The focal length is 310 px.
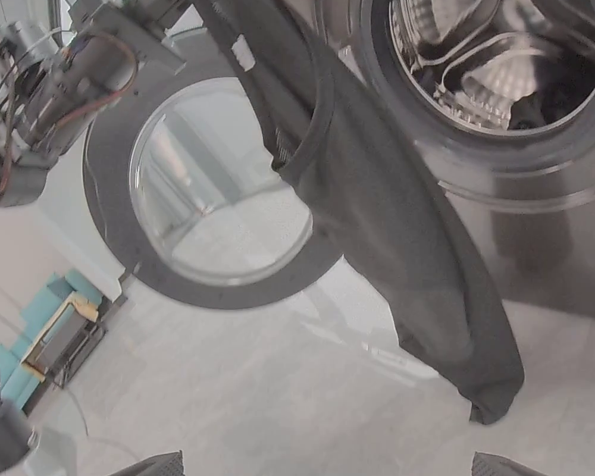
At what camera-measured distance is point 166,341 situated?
1390 mm

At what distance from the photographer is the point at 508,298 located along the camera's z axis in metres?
0.51

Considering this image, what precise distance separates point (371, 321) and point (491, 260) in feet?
1.07

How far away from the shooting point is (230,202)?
1.547 feet

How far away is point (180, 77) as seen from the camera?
401 millimetres

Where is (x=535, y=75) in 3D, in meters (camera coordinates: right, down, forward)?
(0.442, -0.337, 0.475)

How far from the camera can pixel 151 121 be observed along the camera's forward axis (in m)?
0.41

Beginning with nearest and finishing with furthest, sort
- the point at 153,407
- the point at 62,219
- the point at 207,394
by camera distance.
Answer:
the point at 207,394 < the point at 153,407 < the point at 62,219

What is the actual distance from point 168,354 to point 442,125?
1.34m

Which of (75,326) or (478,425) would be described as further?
(75,326)

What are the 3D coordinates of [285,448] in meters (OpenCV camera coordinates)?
(-0.031, 0.439, 0.555)

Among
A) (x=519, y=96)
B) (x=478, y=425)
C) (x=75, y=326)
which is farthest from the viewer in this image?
(x=75, y=326)

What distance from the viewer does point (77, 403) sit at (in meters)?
1.62

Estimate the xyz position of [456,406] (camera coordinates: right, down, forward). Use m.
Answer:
(0.271, 0.277, 0.429)

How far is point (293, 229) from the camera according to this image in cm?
50.4

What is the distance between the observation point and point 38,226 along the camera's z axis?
7.960 feet

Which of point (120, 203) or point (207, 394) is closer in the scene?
point (120, 203)

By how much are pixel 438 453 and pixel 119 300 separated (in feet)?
10.60

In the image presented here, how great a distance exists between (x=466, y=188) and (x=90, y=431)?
1829 millimetres

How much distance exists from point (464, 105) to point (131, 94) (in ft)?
2.07

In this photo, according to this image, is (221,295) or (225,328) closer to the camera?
(221,295)

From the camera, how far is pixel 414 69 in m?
0.64

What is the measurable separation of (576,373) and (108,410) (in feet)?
5.81
